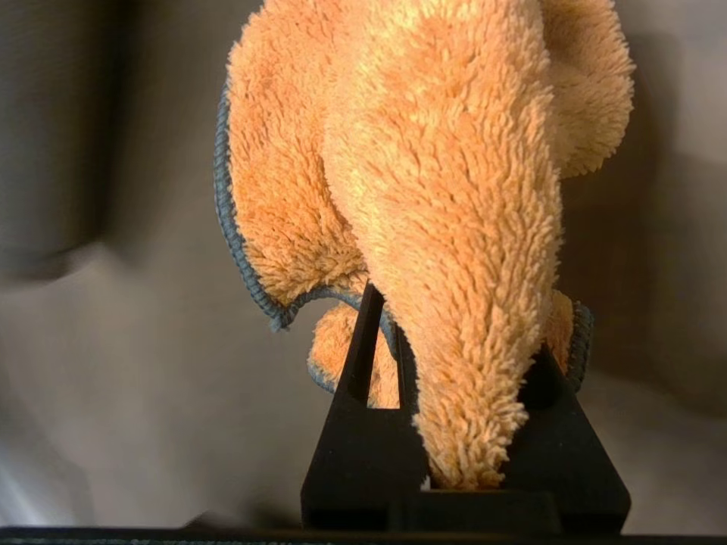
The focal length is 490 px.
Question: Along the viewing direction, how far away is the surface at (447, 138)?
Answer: Around 7.2 centimetres.

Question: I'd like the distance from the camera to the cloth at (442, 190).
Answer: Around 7.2 centimetres.

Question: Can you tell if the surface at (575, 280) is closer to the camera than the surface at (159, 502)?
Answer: Yes.

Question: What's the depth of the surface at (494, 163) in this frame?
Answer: Around 7.1 centimetres.

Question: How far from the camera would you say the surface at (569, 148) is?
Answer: Around 10.2 centimetres.

